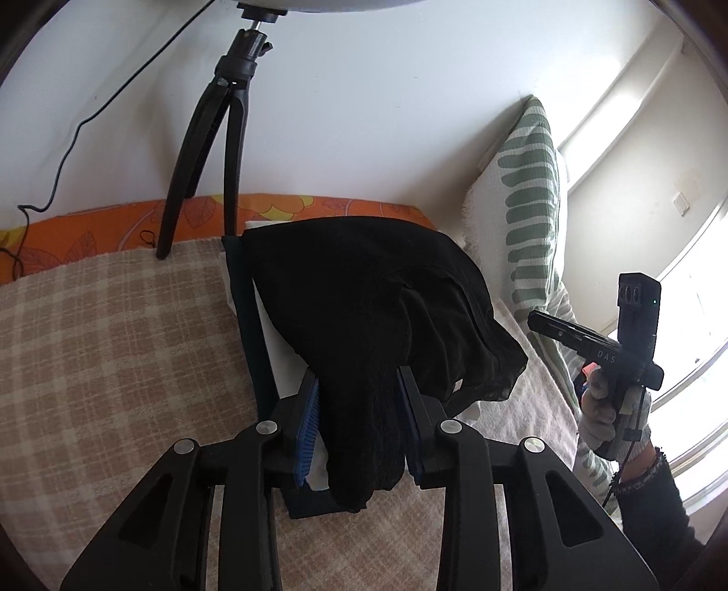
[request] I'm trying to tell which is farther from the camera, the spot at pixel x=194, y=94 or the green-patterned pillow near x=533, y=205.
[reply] The green-patterned pillow near x=533, y=205 is deeper.
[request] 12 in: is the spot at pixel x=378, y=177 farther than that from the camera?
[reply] Yes
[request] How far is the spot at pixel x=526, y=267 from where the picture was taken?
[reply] Around 53.3 cm.
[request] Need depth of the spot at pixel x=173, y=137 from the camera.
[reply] Estimated at 20.5 cm.
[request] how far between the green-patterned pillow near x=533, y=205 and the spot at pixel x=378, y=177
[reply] Best guess: 34.5 cm.
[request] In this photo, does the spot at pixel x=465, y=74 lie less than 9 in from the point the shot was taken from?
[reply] No
